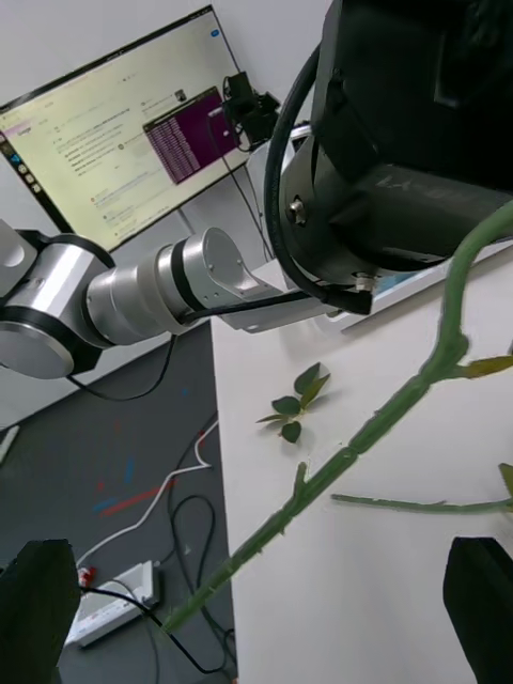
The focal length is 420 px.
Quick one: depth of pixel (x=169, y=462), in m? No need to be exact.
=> about 1.87 m
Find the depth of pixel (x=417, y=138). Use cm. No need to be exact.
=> about 12 cm
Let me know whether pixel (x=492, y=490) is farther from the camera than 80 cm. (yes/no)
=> no
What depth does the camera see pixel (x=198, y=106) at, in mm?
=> about 1922 mm
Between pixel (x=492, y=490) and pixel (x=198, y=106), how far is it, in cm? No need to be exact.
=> about 202 cm
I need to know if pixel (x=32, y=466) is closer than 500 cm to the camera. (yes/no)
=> yes
